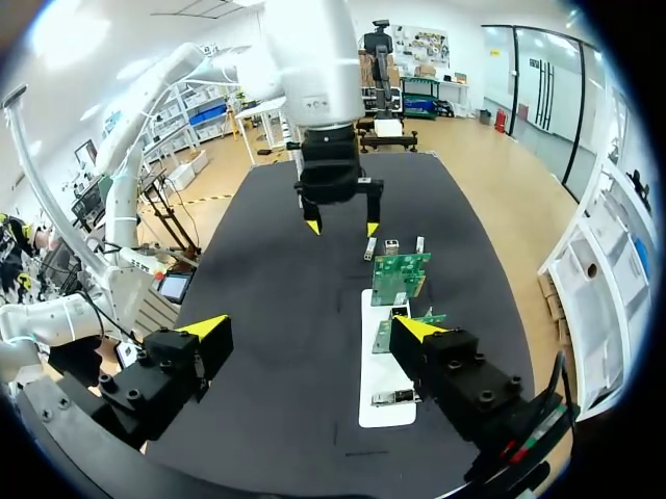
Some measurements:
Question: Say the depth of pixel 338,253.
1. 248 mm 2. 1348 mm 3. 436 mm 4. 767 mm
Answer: 3

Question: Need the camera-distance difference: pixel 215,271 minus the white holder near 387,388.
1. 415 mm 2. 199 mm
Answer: 2

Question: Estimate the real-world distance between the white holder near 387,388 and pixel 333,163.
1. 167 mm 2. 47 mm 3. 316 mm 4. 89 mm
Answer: 3

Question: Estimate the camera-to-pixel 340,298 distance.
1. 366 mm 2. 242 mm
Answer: 1

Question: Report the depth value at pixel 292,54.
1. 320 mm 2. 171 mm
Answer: 2

